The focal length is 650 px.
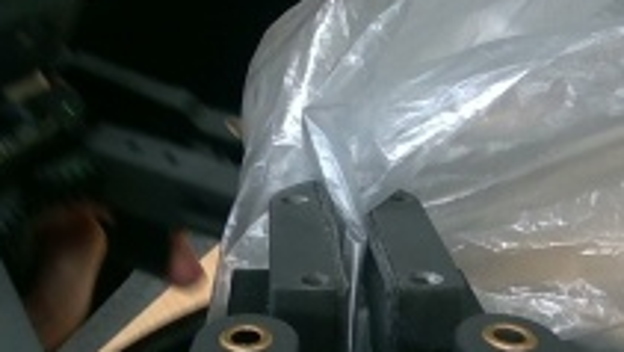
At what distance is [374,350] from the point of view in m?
0.087

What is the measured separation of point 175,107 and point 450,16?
7.4 cm

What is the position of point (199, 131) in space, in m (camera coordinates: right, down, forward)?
(-0.031, -0.012, 0.174)

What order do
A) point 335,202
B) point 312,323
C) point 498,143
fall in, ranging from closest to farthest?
point 312,323
point 335,202
point 498,143

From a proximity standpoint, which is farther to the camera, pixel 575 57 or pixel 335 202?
pixel 575 57

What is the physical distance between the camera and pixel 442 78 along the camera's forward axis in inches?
5.46

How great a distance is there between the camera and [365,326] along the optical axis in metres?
0.089

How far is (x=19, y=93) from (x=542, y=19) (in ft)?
0.419

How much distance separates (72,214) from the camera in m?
0.187

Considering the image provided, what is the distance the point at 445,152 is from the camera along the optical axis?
0.125 metres

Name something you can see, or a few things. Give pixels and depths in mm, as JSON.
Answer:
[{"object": "bag", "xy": [581, 93], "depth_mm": 139}]

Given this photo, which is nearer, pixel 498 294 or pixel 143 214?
pixel 498 294

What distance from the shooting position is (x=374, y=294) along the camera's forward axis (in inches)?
3.42

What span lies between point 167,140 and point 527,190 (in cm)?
9.5

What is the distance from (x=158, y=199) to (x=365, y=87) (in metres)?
0.061

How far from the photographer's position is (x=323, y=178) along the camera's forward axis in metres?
0.114

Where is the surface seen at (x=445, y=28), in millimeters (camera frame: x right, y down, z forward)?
(30, -34, 151)

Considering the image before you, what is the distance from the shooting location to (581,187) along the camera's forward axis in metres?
0.139
